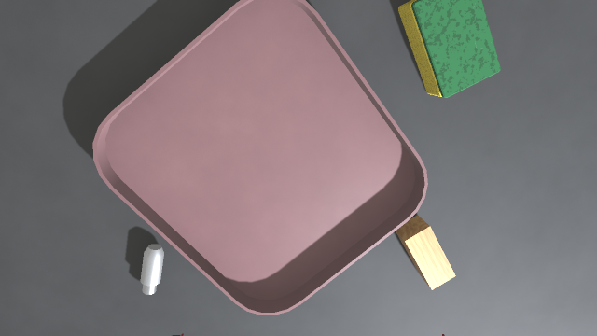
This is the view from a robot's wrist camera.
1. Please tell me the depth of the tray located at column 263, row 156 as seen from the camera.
37.7 cm
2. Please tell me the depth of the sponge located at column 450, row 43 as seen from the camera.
33.7 cm
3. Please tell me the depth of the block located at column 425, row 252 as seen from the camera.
40.5 cm
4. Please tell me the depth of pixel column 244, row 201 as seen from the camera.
38.8 cm
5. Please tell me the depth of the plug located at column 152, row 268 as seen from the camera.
37.8 cm
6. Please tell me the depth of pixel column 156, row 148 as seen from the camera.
36.1 cm
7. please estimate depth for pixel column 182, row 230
38.8 cm
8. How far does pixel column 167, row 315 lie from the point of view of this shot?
41.7 cm
